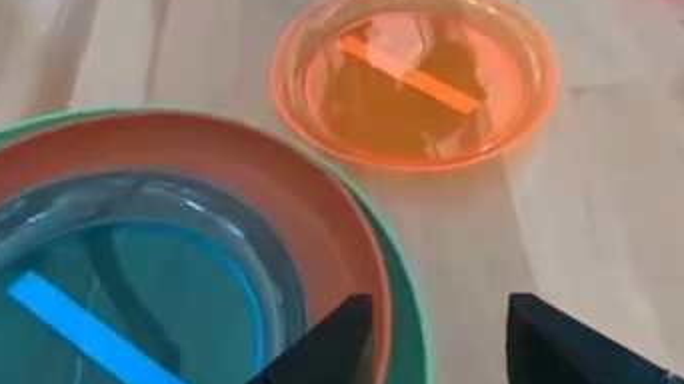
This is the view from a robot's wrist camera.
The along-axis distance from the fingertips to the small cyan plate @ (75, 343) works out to 0.109 meters.
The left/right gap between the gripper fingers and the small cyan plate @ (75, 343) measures 0.121 meters to the left.
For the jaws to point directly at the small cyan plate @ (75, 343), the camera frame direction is down.
